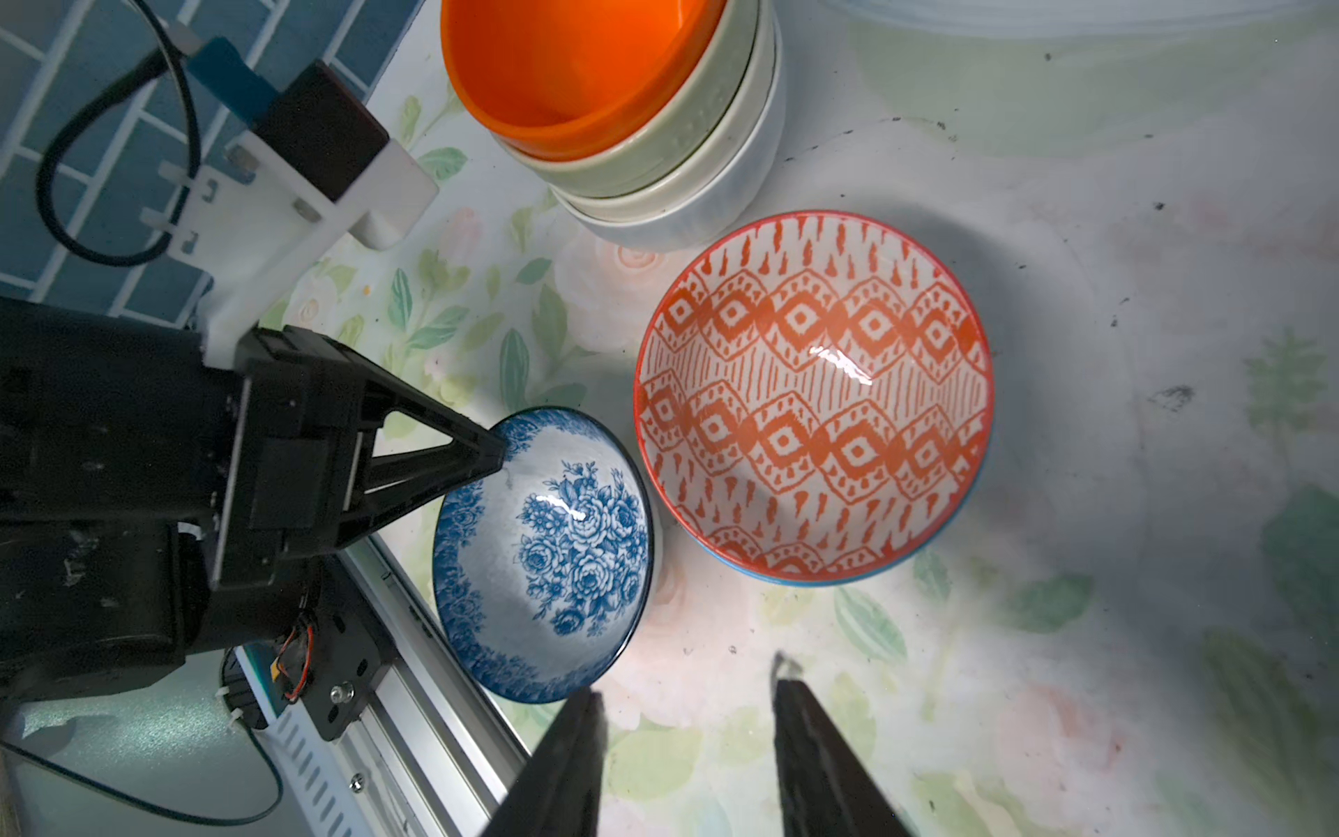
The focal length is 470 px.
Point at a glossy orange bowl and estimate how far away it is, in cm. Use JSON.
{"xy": [527, 54], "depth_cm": 18.7}
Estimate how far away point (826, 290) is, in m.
0.192
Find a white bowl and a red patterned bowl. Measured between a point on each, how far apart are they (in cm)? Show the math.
White bowl: at (685, 224), depth ≈ 20.5 cm
Red patterned bowl: at (816, 396), depth ≈ 20.5 cm
Gap in the image plane ≈ 9.0 cm
Depth gap = 20.5 - 20.5 = 0.0 cm
Straight-line distance = √(gap in the image plane² + depth gap²) = √(9.0² + 0.0²) = 9.0 cm
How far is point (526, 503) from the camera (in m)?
0.240
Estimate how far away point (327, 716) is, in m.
0.294
